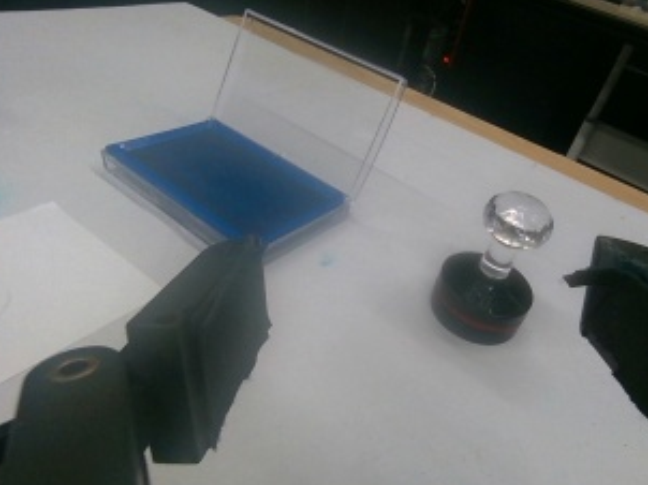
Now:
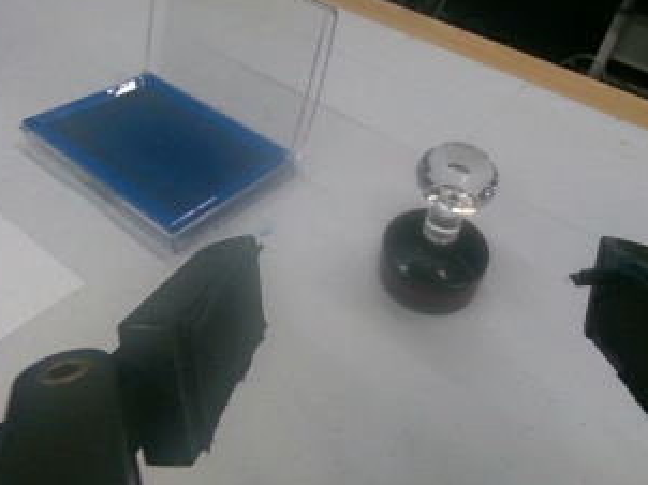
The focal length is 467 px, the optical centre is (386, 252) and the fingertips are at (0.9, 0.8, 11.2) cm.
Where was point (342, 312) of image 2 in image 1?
[402, 336]
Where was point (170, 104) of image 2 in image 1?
[237, 145]
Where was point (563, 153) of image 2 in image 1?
[573, 222]
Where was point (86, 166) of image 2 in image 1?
[164, 188]
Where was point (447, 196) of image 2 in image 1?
[508, 234]
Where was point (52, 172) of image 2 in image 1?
[125, 193]
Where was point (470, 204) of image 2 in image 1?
[529, 242]
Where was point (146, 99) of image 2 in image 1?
[215, 140]
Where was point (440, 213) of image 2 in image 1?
[496, 252]
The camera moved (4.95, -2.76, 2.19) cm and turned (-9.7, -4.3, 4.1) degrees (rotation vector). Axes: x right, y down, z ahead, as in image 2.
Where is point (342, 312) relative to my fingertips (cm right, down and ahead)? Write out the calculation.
Match in image 1: (402, 336)
Lens distortion: small
Without the rotation = (402, 336) rotated by (9.7, 4.3, -4.1) degrees = (440, 254)
Parallax in x = 440 − 342 = 98 px
Pixels from centre = 440 − 386 = 54 px
Depth = (focal length × move right − pixels from centre × move ahead) / parallax = (467 × 4.95 − 54 × 2.19) / 98 = (2311.65 − 118.26) / 98 = 2193.39 / 98 = 22.4 cm
Right of the camera = (x − centre x) × depth / focal length = (342 − 386) × 22.4 / 467 = -2.1 cm
Down from the camera = (y − centre y) × depth / focal length = (312 − 252) × 22.4 / 467 = 2.9 cm
From the fingertips = (right, down, depth) − fingertips = (-2.1, 2.9, 22.4) − (0.9, 0.8, 11.2) = (-3.0, 2.1, 11.2) cm
Would the fingertips close on that exact spot? no
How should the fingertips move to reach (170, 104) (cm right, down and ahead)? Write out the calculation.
Match in image 1: (237, 145)
Lens distortion: small
Without the rotation = (237, 145) rotated by (9.7, 4.3, -4.1) degrees = (258, 71)
Parallax in x = 258 − 170 = 88 px
Pixels from centre = 258 − 386 = -128 px
Depth = (focal length × move right − pixels from centre × move ahead) / parallax = (467 × 4.95 − (-128) × 2.19) / 88 = (2311.65 − (-280.32)) / 88 = 2591.97 / 88 = 29.5 cm
Right of the camera = (x − centre x) × depth / focal length = (170 − 386) × 29.5 / 467 = -13.6 cm
Down from the camera = (y − centre y) × depth / focal length = (104 − 252) × 29.5 / 467 = -9.3 cm
From the fingertips = (right, down, depth) − fingertips = (-13.6, -9.3, 29.5) − (0.9, 0.8, 11.2) = (-14.5, -10.1, 18.3) cm
Would the fingertips close on that exact spot? no
